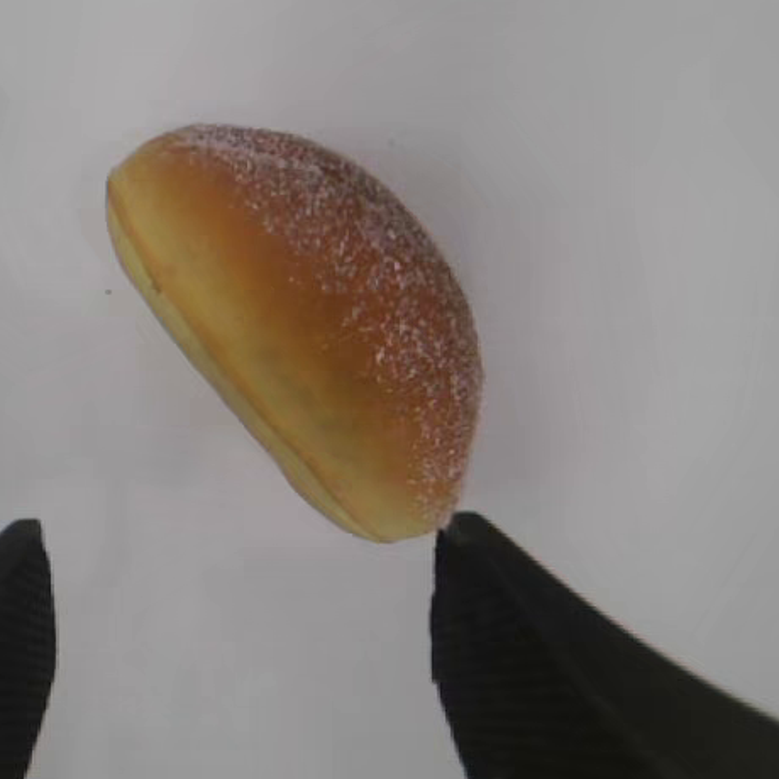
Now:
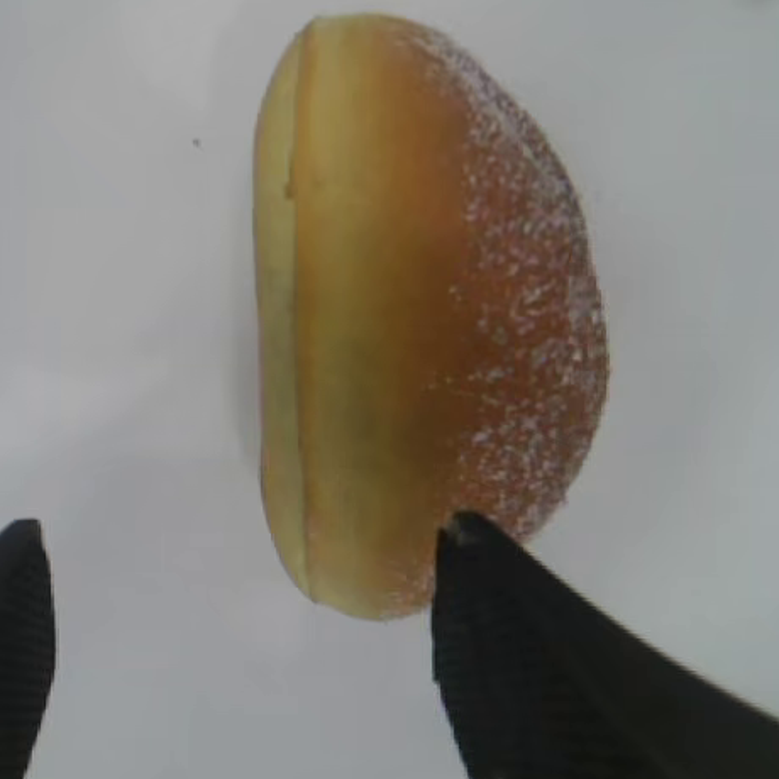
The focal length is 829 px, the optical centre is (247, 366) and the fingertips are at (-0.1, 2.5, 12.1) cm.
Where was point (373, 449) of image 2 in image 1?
[324, 410]
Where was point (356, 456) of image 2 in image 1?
[319, 422]
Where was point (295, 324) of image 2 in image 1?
[220, 365]
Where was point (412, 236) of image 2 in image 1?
[243, 265]
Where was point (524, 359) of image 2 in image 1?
[369, 290]
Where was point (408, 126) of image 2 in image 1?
[197, 200]
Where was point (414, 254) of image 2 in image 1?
[252, 275]
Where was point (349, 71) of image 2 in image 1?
[144, 191]
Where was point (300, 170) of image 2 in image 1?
[154, 269]
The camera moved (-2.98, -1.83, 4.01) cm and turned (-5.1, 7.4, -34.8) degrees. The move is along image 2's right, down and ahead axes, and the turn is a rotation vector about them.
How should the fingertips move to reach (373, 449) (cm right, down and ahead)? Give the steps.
Same point in image 1: (324, 410)
Lens distortion: small
With the camera's turn undone = (324, 410) rotated by (5.1, -7.4, 34.8) degrees = (206, 345)
Parallax in x = 206 − 373 = -167 px
Pixels from centre = 206 − 247 = -41 px
Depth = (focal length × move right − pixels from centre × move ahead) ÷ parallax = (829 × (-2.98) − (-41) × 4.01) ÷ (-167) = (-2470.42 − (-164.41)) ÷ (-167) = -2306.01 ÷ (-167) = 13.8 cm
Right of the camera = (x − centre x) × depth ÷ focal length = (373 − 247) × 13.8 ÷ 829 = 2.1 cm
Down from the camera = (y − centre y) × depth ÷ focal length = (449 − 366) × 13.8 ÷ 829 = 1.4 cm
Offset = (right, down, depth) − fingertips = (2.1, 1.4, 13.8) − (-0.1, 2.5, 12.1) = (2.2, -1.1, 1.7) cm
Between the fingers? no
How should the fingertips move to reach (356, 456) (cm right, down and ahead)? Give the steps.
Same point in image 1: (319, 422)
Lens distortion: small
With the camera's turn undone = (319, 422) rotated by (5.1, -7.4, 34.8) degrees = (195, 352)
Parallax in x = 195 − 356 = -161 px
Pixels from centre = 195 − 247 = -52 px
Depth = (focal length × move right − pixels from centre × move ahead) ÷ parallax = (829 × (-2.98) − (-52) × 4.01) ÷ (-161) = (-2470.42 − (-208.52)) ÷ (-161) = -2261.9 ÷ (-161) = 14.0 cm
Right of the camera = (x − centre x) × depth ÷ focal length = (356 − 247) × 14.0 ÷ 829 = 1.8 cm
Down from the camera = (y − centre y) × depth ÷ focal length = (456 − 366) × 14.0 ÷ 829 = 1.5 cm
Offset = (right, down, depth) − fingertips = (1.8, 1.5, 14.0) − (-0.1, 2.5, 12.1) = (1.9, -1.0, 1.9) cm
Between the fingers? no
